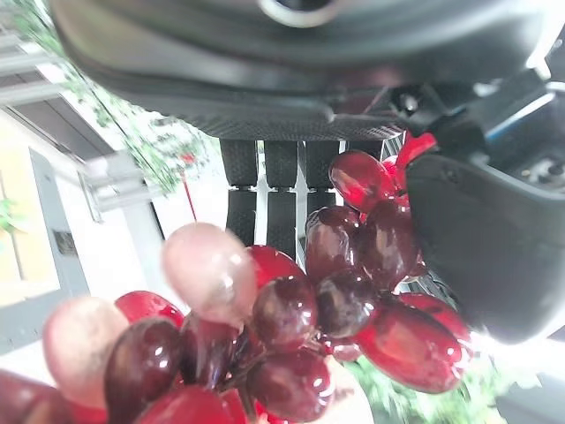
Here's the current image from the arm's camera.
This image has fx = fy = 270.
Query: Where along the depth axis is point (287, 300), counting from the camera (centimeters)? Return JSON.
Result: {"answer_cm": 6.2}
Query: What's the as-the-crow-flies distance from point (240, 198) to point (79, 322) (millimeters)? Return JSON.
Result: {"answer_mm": 76}
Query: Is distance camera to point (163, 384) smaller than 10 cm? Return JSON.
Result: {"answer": true}
